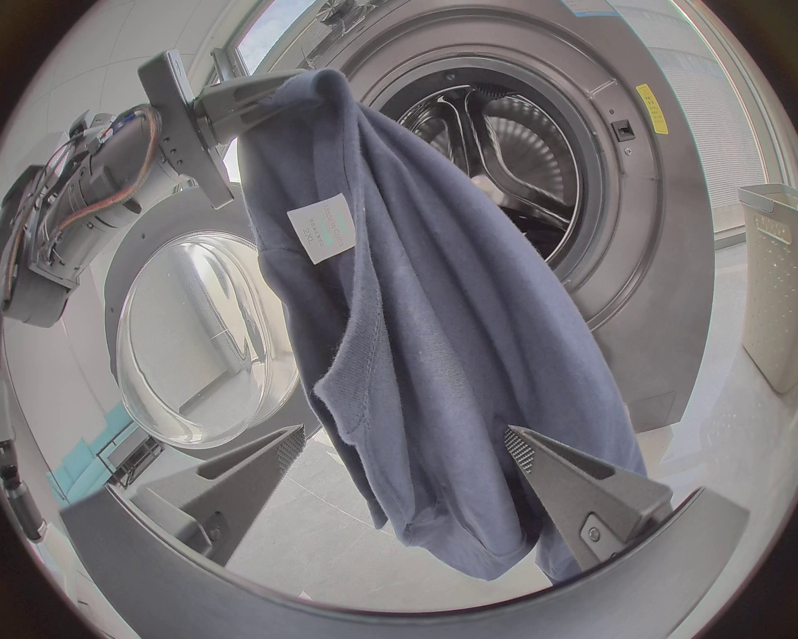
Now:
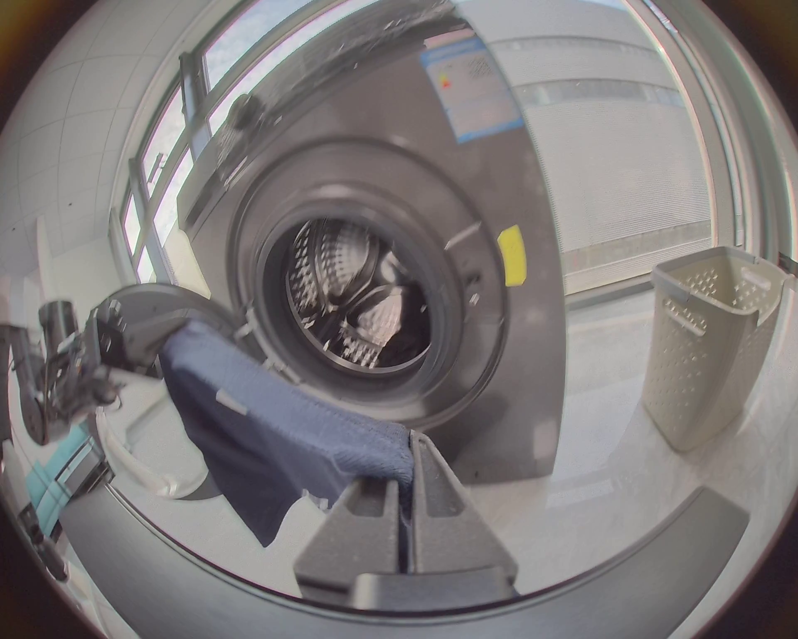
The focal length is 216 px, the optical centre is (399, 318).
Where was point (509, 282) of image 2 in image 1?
[657, 130]
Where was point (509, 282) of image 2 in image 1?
[658, 130]
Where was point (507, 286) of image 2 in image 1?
[657, 134]
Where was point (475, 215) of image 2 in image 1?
[609, 72]
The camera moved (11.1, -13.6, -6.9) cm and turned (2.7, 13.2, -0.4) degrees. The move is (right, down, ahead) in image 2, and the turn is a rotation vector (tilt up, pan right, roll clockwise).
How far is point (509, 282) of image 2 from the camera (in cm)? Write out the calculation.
Match in image 1: (658, 130)
Lens distortion: too large to triangulate
Estimated depth: about 20.9 cm
